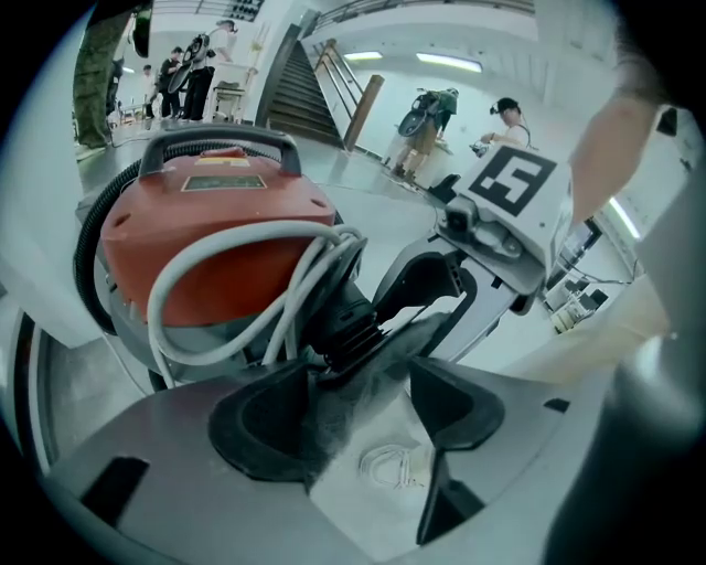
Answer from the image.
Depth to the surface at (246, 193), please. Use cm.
8.7 centimeters

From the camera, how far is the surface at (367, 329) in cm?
11.4 centimeters

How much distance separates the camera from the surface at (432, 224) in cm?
98.7 centimeters

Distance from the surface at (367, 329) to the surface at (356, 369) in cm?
3.0 centimeters

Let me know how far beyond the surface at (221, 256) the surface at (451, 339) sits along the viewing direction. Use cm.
3.7 centimeters

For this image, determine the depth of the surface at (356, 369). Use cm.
10.9 centimeters

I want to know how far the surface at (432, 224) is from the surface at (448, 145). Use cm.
240.5 centimeters

